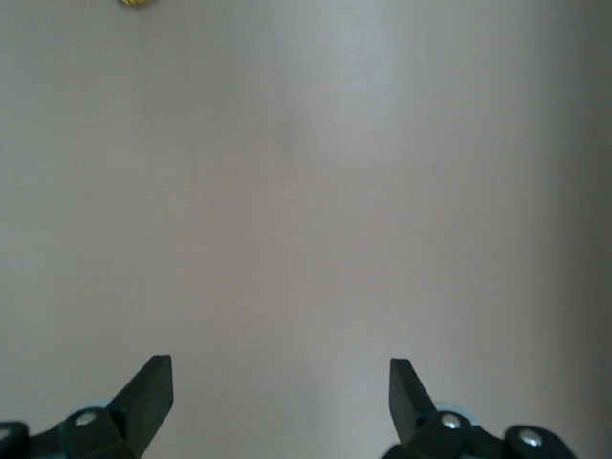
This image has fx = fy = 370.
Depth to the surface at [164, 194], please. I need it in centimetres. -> about 41.0 centimetres
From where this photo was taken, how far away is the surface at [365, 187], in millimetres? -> about 402 millimetres
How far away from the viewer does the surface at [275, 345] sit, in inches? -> about 16.2 inches
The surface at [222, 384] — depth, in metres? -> about 0.415 metres
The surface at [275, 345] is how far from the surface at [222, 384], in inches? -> about 3.0 inches
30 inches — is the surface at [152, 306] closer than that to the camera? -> yes
